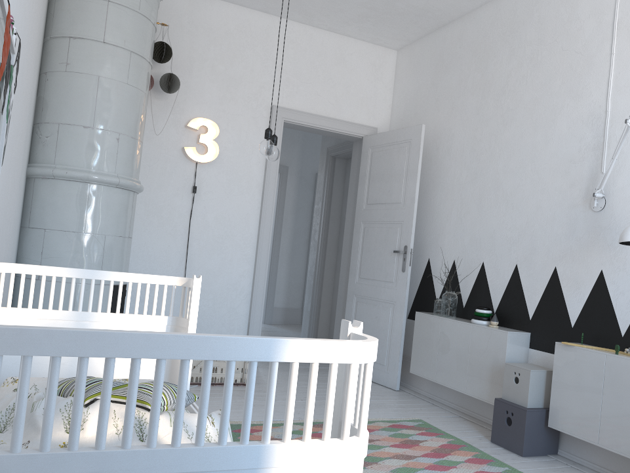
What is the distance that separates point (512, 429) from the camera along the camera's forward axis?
3.17 meters

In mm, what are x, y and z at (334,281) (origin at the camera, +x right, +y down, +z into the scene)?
(206, 483, 6298)

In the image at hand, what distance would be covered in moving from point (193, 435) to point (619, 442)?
2242 millimetres

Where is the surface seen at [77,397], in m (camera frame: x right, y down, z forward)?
(-0.29, 0.19, 0.70)

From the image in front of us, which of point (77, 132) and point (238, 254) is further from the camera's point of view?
point (238, 254)

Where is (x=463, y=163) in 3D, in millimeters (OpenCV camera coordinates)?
(1099, -537, 4290)

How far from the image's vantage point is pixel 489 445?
3.23 meters

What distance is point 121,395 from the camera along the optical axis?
1494mm

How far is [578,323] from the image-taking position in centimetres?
321

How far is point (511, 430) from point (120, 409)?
2446mm

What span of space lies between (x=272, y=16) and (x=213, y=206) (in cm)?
167

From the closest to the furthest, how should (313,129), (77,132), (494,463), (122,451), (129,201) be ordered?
(122,451) → (494,463) → (77,132) → (129,201) → (313,129)

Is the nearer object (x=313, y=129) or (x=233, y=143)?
(x=233, y=143)

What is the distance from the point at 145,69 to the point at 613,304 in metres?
3.22

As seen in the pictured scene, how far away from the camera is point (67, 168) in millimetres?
3606

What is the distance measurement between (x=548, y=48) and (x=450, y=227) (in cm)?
138

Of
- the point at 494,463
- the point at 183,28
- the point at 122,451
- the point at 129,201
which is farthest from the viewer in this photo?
the point at 183,28

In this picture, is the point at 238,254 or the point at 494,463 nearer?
the point at 494,463

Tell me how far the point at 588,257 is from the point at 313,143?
554cm

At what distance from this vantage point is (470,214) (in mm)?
4160

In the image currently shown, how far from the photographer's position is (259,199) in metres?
4.83

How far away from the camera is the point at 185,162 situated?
4.58m

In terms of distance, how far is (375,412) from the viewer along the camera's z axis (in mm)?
3712
